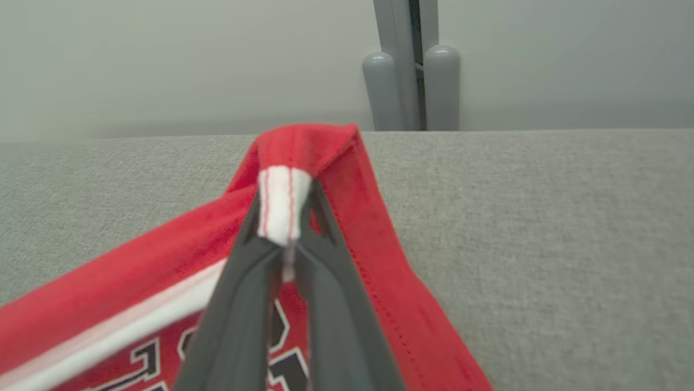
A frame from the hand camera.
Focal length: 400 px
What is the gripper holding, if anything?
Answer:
Red fabric with white trim
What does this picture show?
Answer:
A gripper is pinching a piece of red fabric with white trim and black-and-white markings over a grey surface, with a pale wall or panel behind.
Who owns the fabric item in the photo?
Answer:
The photo can't tell us who owns it.
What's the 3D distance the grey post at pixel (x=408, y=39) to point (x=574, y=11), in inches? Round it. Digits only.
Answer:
6
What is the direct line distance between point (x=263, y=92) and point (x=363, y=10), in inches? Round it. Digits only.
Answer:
8
